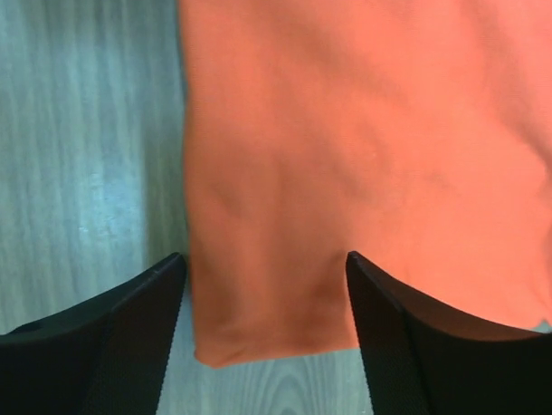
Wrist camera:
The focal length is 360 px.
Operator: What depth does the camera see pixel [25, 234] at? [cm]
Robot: approximately 14.0 cm
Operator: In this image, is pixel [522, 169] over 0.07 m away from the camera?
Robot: yes
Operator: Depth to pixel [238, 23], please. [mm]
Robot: approximately 137 mm
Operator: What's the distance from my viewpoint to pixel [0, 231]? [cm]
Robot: approximately 13.8 cm
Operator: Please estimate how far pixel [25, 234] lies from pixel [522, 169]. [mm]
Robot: approximately 226 mm
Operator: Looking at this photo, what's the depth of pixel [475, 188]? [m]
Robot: approximately 0.172 m
